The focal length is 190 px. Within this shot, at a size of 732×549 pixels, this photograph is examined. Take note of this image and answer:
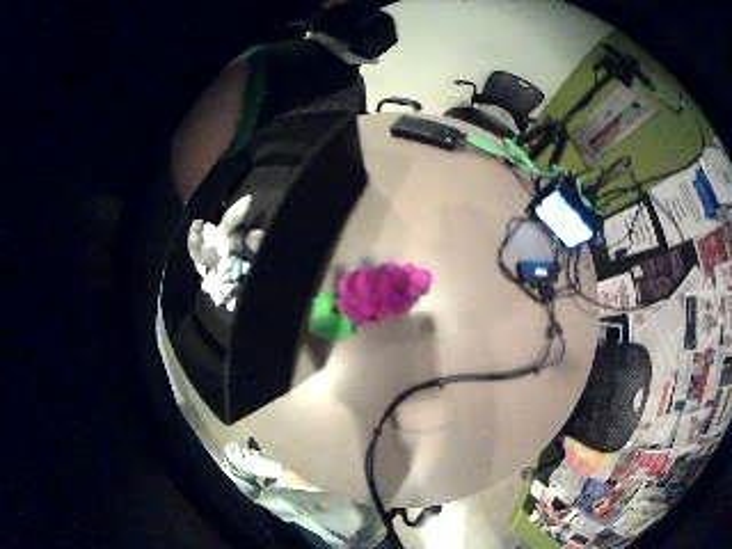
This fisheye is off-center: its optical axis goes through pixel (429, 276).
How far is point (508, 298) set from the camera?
0.966 ft

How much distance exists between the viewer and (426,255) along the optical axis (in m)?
0.289

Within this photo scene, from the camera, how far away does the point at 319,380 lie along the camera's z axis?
0.695 ft

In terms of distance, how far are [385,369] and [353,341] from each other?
2.31 inches

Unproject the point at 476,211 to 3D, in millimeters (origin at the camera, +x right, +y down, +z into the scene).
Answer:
(89, -121, 329)

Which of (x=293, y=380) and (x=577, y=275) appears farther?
(x=577, y=275)

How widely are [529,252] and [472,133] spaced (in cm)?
35.6

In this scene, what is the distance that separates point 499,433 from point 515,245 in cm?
34.4

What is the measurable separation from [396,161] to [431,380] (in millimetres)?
402

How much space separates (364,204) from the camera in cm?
29.5

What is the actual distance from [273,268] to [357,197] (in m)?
0.204

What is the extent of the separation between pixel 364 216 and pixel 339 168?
0.321ft

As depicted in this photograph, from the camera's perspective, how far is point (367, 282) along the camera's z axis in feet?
0.583

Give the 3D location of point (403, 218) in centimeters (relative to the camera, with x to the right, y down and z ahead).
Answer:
(-4.2, -9.6, 29.9)

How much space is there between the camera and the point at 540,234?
0.350 metres

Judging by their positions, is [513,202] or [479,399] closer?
[479,399]

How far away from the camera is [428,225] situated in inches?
11.94

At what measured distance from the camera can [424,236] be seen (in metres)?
0.296

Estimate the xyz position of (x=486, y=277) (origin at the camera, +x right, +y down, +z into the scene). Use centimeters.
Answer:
(9.2, 0.2, 29.6)

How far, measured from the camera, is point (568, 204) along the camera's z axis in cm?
25.9

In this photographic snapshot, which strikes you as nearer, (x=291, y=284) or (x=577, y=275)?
(x=291, y=284)
